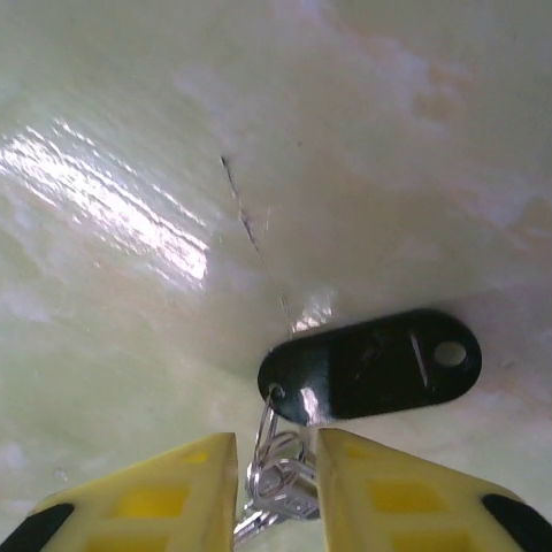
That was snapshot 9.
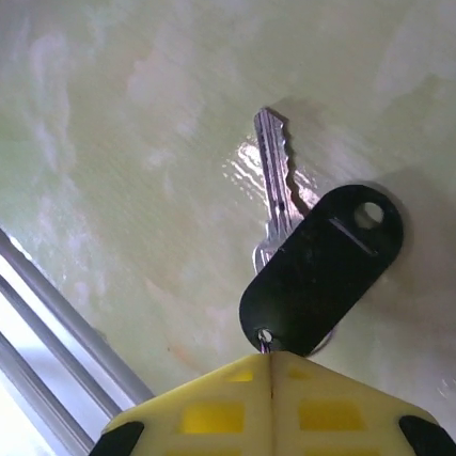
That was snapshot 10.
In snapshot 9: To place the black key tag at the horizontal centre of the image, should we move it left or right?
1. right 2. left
2.
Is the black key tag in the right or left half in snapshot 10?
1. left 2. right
2.
